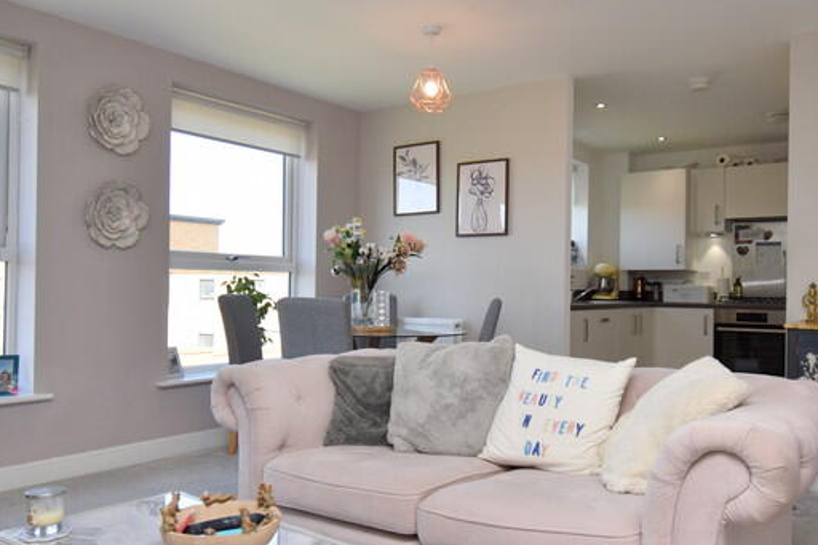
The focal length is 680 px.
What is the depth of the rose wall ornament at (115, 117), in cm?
372.9
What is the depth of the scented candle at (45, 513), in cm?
146.8
